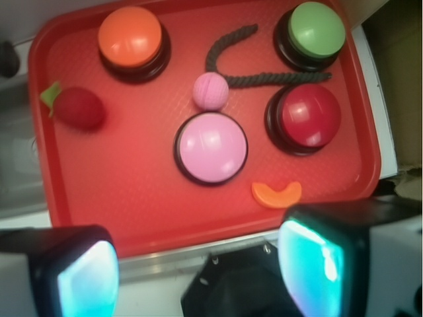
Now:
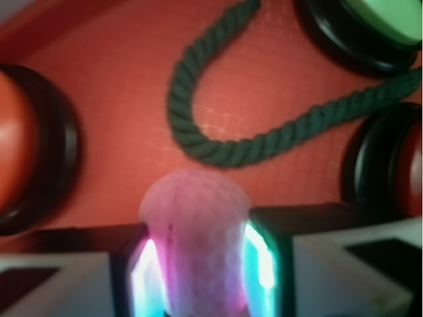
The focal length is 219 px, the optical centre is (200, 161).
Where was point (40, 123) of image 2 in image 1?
[164, 43]
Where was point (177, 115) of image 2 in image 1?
[210, 59]
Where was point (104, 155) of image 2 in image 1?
[177, 66]
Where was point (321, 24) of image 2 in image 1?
[279, 45]
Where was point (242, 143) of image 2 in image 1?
[229, 77]
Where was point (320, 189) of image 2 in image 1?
[256, 107]
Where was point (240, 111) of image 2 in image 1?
[235, 67]
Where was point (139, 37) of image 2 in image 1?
[205, 26]
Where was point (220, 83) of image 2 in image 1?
[231, 54]
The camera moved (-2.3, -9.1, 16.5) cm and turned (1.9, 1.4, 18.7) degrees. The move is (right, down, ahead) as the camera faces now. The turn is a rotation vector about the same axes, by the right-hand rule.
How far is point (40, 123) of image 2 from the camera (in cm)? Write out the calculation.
Same point in image 1: (164, 43)
Lens distortion: too large to triangulate
Estimated depth: about 8.6 cm
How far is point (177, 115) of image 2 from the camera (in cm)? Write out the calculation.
Same point in image 1: (210, 59)
Lens distortion: small
Without the rotation = (210, 59) rotated by (-1.9, -1.4, -18.7) degrees = (173, 70)
Shift in y = 70 - 115 = -45 px
Pixels from centre = 70 - 161 = -91 px
Depth = (focal length * move down - pixels from centre * move ahead) / shift = (219 * (-9.1) - (-91) * 16.5) / (-45) = (-1992.9 - (-1501.5)) / (-45) = -491.4 / (-45) = 10.9 cm
